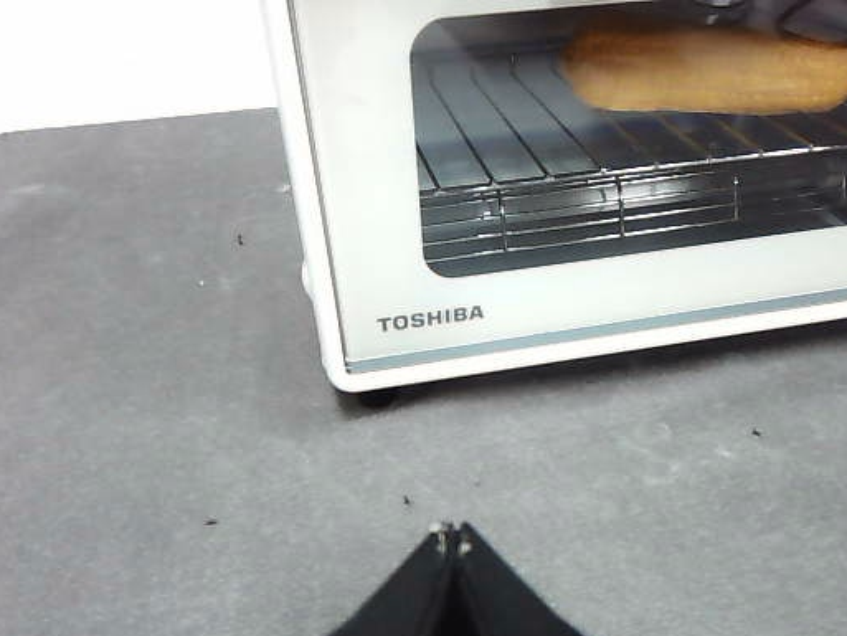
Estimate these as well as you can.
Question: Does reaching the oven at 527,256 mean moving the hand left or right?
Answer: I'm going with right.

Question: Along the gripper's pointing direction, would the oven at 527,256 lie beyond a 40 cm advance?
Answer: No

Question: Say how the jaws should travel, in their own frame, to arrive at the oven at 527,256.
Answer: It's 2.6 cm to the right, 2.3 cm up and 17.3 cm forward in the gripper's frame.

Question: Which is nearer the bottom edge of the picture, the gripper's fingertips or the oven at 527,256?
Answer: The gripper's fingertips are nearer the bottom of the picture than the oven at 527,256.

